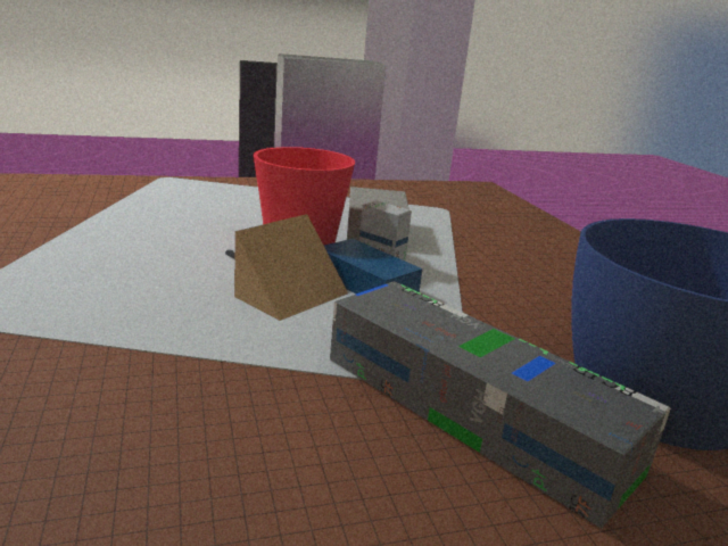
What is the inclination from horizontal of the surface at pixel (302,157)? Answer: 81 degrees
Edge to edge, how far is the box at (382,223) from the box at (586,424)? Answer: 12 cm
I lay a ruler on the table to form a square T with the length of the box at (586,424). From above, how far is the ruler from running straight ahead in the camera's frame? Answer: 45 degrees
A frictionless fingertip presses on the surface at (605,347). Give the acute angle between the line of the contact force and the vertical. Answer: 79 degrees
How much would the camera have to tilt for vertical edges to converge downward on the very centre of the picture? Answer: 68 degrees
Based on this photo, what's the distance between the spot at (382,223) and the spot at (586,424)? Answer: 29 cm
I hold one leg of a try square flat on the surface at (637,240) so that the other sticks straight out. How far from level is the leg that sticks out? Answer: 4 degrees
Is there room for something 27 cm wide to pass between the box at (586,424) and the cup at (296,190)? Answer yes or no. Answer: no
